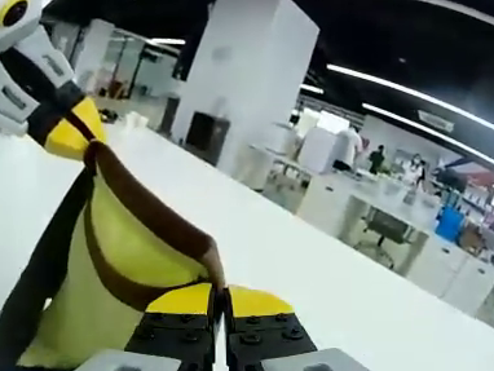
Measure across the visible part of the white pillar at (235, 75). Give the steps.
Physical span ≈ 137.7 cm
Edges: (194, 59), (295, 98)
Span in the image = √((295 − 194)² + (98 − 59)²) = 108 px
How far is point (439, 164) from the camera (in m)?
4.806
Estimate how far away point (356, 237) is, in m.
2.754
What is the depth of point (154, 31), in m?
5.326
